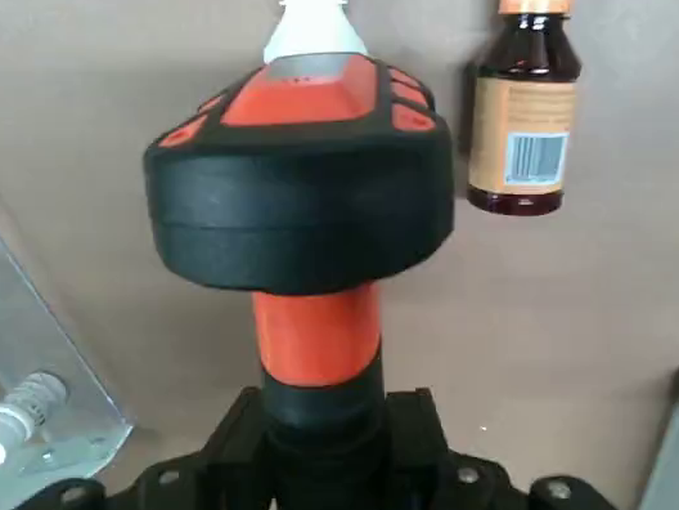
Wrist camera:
estimated depth of the spot at column 588, row 111: 9.2 inches.
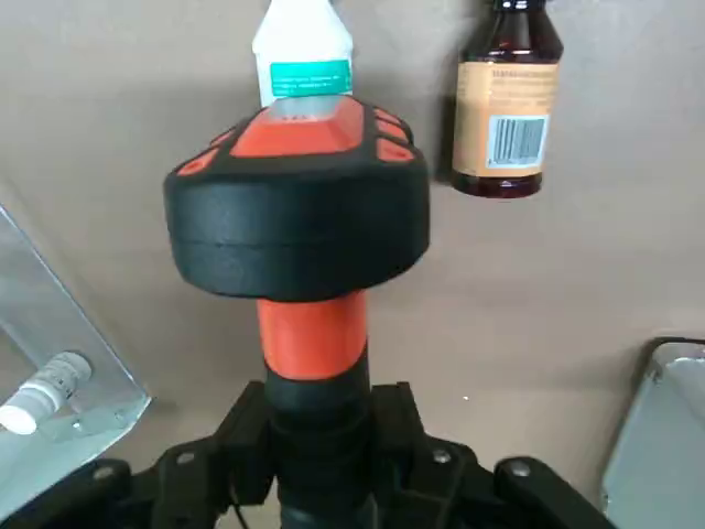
estimated depth of the spot at column 9, row 162: 10.4 inches.
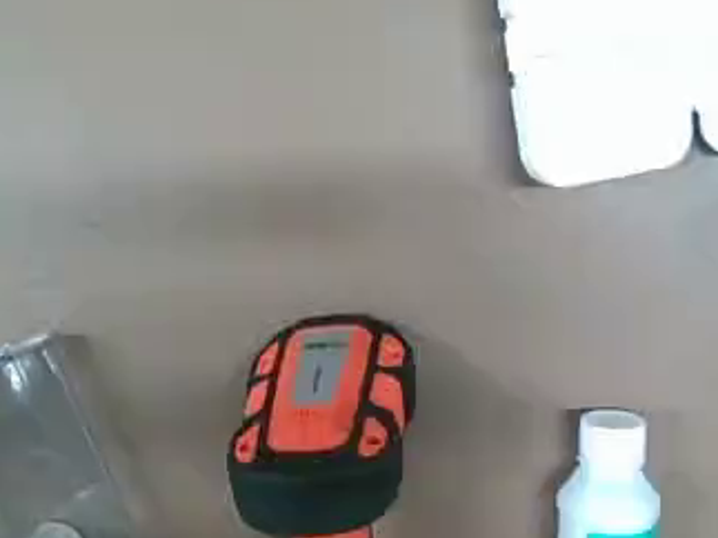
estimated depth of the spot at column 230, row 412: 16.5 inches.
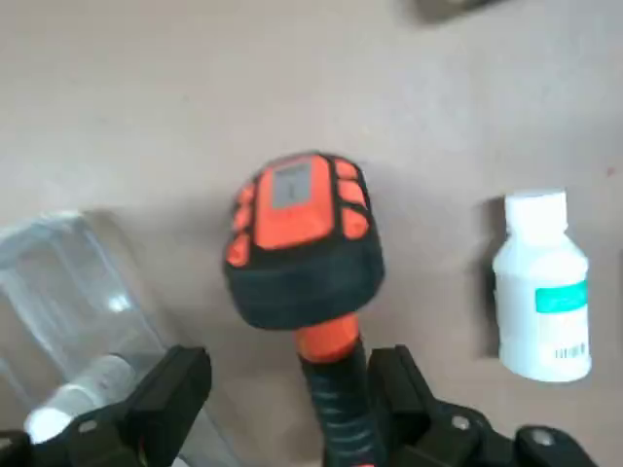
estimated depth of the spot at column 467, row 109: 8.5 inches.
